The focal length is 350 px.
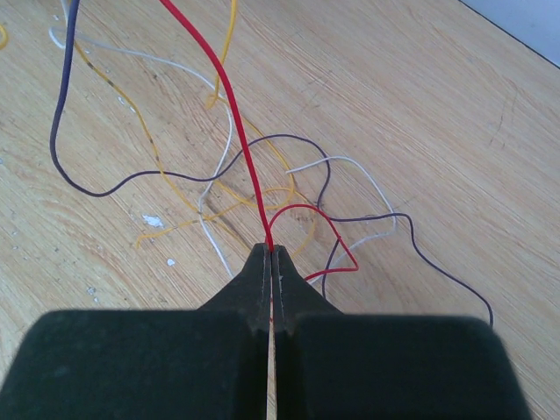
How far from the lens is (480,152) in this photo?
335mm

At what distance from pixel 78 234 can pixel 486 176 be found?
13.99 inches

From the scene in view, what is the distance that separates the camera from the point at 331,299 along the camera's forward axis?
258mm

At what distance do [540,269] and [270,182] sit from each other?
9.59 inches

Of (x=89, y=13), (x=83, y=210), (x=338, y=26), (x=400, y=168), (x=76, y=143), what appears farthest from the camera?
(x=338, y=26)

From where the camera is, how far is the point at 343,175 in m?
0.303

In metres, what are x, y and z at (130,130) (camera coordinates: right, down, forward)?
(-0.127, -0.068, 0.292)

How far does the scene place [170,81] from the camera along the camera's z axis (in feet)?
1.046

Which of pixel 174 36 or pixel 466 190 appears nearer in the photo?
pixel 466 190

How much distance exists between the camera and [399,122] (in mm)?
336

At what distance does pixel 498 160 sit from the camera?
334 mm

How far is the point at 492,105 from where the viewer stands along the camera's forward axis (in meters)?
0.363

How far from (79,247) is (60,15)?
242 mm

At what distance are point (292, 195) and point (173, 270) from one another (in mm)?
112

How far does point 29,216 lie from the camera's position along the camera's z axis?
251 mm

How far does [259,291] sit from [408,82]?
1.116ft

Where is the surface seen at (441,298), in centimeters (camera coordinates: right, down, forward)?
(12.7, 7.0, 27.0)

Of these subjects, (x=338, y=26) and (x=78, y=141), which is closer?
(x=78, y=141)

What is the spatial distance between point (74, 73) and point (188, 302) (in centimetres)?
23.2

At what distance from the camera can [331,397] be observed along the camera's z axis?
28 millimetres

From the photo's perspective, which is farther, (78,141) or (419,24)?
(419,24)

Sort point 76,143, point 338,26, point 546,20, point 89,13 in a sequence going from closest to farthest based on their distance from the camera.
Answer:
point 76,143
point 89,13
point 338,26
point 546,20

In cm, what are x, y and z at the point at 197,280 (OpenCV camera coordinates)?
(-5.9, 5.1, 25.0)
